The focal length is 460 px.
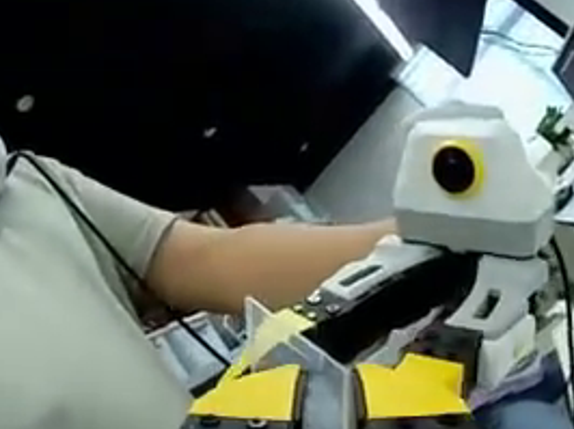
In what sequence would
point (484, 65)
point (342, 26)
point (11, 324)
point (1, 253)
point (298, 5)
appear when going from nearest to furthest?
1. point (11, 324)
2. point (1, 253)
3. point (298, 5)
4. point (342, 26)
5. point (484, 65)

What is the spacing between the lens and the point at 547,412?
0.988m

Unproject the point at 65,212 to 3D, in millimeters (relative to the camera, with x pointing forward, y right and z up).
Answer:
(392, -207, -2)

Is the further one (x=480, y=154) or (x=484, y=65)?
(x=484, y=65)

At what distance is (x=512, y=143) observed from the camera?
0.183 m

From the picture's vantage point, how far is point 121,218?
1.483ft

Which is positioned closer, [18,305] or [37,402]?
[37,402]

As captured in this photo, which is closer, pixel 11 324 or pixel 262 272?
pixel 11 324

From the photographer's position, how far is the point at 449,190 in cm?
20.6

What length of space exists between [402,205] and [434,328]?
0.087 metres

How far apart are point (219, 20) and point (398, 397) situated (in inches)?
115.59

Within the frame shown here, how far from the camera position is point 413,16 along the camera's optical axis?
1085 millimetres

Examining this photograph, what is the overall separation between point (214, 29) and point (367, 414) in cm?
296.6

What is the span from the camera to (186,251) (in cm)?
45.1

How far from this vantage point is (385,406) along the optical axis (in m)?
0.090

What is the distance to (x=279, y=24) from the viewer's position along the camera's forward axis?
303.3cm

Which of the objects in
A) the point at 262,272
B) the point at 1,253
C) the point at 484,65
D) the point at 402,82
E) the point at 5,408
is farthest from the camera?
the point at 402,82

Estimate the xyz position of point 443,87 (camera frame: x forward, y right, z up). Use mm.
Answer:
(4177, 1543, 1239)

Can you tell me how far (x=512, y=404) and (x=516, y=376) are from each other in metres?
0.094

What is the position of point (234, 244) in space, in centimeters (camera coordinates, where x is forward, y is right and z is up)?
(44.1, -5.1, -3.0)

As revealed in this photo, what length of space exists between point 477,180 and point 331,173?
461.8 centimetres

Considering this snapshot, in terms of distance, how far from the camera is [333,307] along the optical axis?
0.607 ft

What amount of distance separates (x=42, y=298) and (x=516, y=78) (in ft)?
14.465
